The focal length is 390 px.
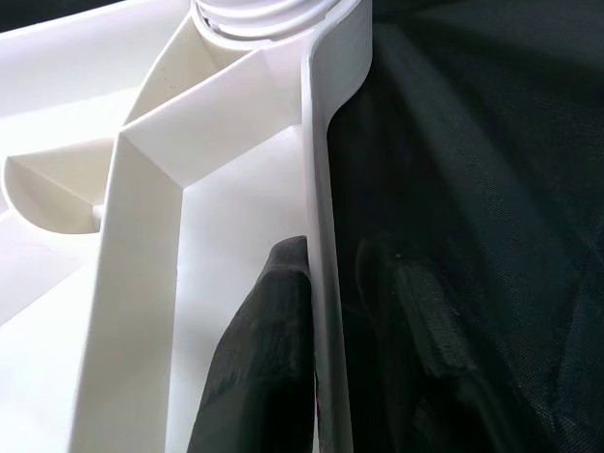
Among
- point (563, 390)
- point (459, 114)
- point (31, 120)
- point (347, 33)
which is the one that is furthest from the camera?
point (31, 120)

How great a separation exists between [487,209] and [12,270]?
0.553ft

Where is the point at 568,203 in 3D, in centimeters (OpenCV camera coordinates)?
(8.1, -0.7, 11.7)

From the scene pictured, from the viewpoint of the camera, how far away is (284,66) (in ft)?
0.40

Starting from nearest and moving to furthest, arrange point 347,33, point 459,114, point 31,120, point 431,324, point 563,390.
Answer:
point 431,324 → point 563,390 → point 347,33 → point 459,114 → point 31,120

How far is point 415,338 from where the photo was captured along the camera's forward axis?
0.195 ft

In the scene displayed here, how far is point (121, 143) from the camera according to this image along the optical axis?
0.428 ft

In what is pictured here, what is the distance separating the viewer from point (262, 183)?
140 millimetres

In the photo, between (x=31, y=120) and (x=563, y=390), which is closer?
(x=563, y=390)

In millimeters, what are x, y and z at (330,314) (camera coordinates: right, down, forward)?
(6, 18, 79)

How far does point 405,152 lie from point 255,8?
68 millimetres

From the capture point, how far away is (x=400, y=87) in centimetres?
15.2

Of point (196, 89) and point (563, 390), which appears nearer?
point (563, 390)

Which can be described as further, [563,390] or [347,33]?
[347,33]

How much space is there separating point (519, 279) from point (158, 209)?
0.12 metres

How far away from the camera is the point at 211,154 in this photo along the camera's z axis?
0.14 m

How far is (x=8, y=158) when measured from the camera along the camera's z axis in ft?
0.43

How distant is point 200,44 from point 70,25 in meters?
0.06

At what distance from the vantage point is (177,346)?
12.5 centimetres

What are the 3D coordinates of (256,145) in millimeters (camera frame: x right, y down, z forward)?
(-17, -30, 146)

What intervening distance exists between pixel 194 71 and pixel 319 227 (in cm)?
9.3

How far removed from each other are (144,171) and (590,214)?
5.70 inches

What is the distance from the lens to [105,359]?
0.10 meters
